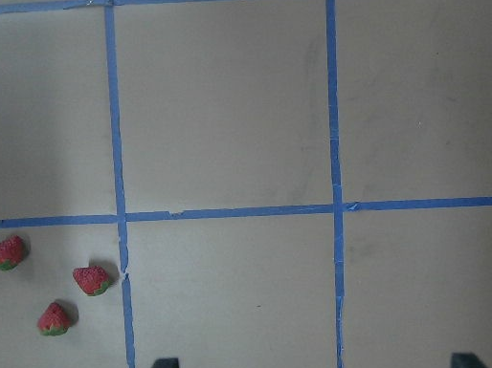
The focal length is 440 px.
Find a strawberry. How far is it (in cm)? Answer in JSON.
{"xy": [8, 252], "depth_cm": 48.7}
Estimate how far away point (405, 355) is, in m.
0.509
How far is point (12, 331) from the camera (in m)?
0.516
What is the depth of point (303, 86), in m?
0.485
